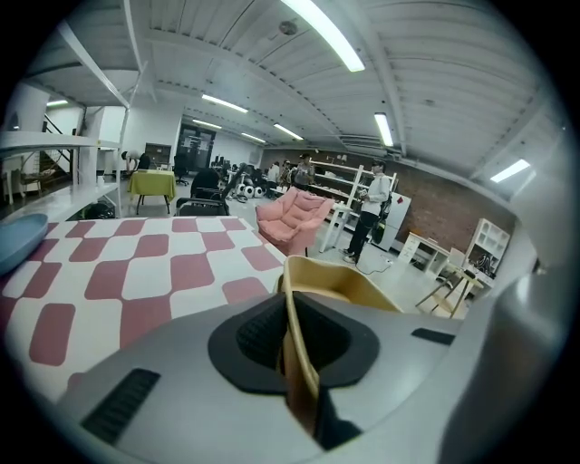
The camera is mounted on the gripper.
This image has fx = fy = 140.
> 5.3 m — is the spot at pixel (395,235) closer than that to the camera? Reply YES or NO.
YES
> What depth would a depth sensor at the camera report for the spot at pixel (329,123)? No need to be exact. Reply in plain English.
It's roughly 3.3 m from the lens.
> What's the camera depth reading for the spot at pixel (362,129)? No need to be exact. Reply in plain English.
Roughly 3.0 m from the viewpoint.
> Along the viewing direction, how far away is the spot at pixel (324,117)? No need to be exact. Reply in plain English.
The depth is 3.1 m.
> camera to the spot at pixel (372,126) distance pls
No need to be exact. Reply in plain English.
2.7 m.
